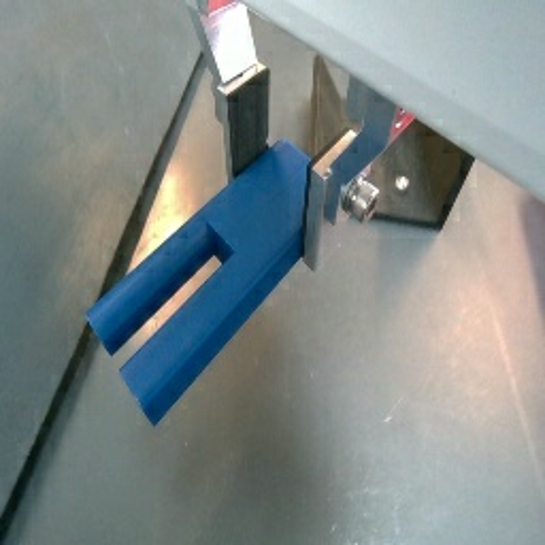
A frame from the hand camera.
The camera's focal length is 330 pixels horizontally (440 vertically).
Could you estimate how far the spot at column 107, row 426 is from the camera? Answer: The scene depth at the spot at column 107, row 426 is 17 cm.
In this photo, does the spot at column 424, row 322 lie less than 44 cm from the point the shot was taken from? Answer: Yes.
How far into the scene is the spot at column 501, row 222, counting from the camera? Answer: Seen from the camera, the spot at column 501, row 222 lies at a depth of 26 cm.
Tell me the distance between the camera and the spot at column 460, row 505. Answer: In this image, the depth of the spot at column 460, row 505 is roughly 16 cm.
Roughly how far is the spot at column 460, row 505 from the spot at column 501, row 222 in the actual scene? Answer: The distance separating the spot at column 460, row 505 and the spot at column 501, row 222 is roughly 18 cm.
